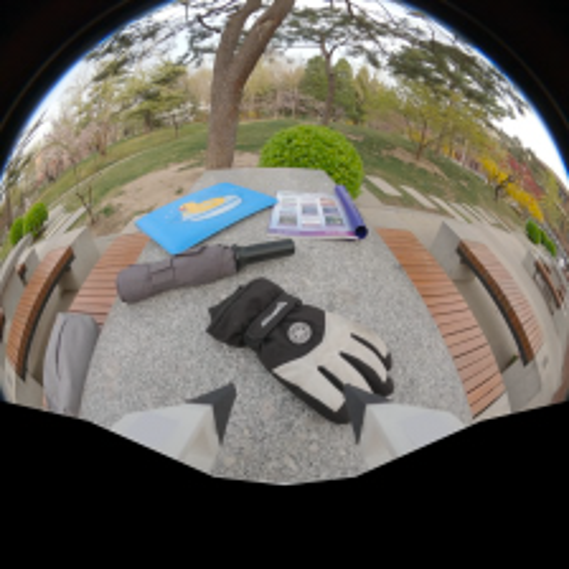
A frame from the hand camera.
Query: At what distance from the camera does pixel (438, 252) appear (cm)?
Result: 167.8 centimetres
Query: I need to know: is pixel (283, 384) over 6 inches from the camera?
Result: yes
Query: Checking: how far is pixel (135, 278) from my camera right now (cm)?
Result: 30.8 centimetres
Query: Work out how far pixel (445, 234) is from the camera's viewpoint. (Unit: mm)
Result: 1547 millimetres
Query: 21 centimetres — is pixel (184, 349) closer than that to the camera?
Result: no
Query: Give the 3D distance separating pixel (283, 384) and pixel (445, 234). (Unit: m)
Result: 2.023 metres
